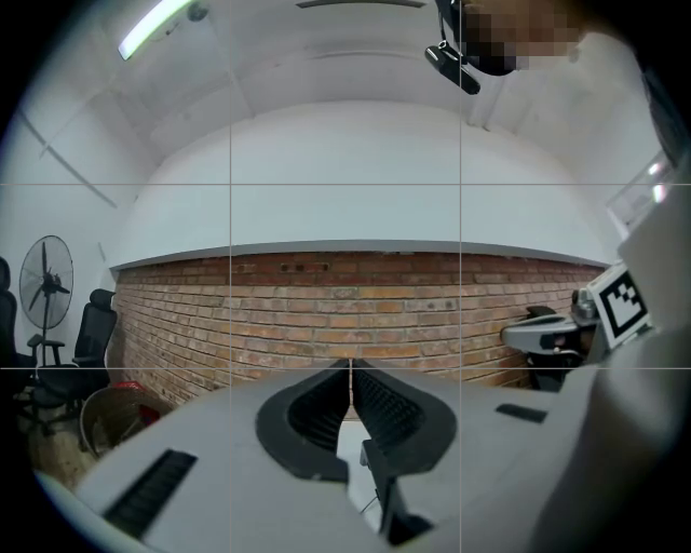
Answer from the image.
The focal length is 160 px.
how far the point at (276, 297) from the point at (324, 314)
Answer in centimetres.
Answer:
23.1 centimeters
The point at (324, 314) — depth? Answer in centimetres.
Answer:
64.8 centimeters
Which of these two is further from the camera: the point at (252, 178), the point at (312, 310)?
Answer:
The point at (252, 178)
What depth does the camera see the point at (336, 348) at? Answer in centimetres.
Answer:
60.0 centimeters
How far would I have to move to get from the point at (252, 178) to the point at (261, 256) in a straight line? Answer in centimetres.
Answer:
47.1 centimeters
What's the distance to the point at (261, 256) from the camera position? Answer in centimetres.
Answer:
75.9 centimeters
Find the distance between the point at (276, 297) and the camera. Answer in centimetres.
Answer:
68.6 centimeters
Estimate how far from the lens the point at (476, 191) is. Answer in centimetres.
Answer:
64.1 centimeters
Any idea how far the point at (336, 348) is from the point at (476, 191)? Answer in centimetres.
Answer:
100.0 centimeters
